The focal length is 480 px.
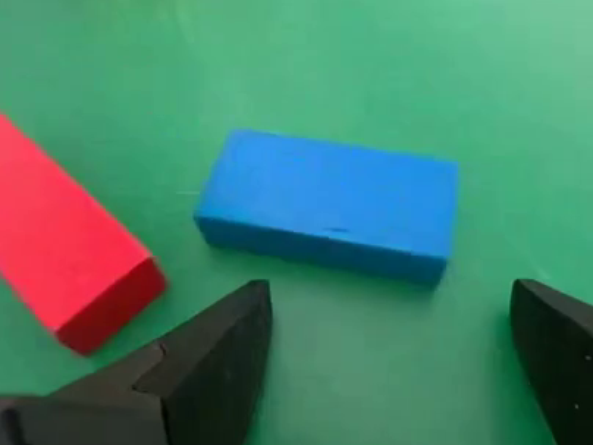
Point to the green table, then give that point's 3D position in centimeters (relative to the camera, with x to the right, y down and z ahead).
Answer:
[310, 38], at (0.5, -6.8, 17.6)

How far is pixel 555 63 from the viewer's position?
159mm

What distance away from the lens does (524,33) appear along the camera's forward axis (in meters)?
0.170

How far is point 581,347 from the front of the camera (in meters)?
0.074

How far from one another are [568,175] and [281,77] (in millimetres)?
98

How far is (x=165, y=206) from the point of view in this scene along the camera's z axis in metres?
0.135

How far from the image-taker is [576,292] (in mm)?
110

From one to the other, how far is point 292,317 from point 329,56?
0.100 meters

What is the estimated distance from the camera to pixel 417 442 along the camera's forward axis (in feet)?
0.311

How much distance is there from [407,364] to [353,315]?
0.056 feet

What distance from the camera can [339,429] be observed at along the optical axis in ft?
0.321

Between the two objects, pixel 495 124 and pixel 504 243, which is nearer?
pixel 504 243

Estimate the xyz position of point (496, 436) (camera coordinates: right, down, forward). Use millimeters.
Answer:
(41, 44, 94)

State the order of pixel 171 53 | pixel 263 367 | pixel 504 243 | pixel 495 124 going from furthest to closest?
1. pixel 171 53
2. pixel 495 124
3. pixel 504 243
4. pixel 263 367

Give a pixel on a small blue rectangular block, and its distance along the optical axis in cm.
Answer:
(328, 207), 11.1 cm

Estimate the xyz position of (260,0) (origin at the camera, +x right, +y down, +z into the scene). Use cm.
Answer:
(-1.4, -9.0, 19.2)

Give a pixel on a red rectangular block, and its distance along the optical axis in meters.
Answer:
(30, 225), 0.114 meters

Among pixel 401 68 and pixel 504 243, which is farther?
pixel 401 68

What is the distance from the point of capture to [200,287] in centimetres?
12.0

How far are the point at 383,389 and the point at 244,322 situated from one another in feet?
0.121
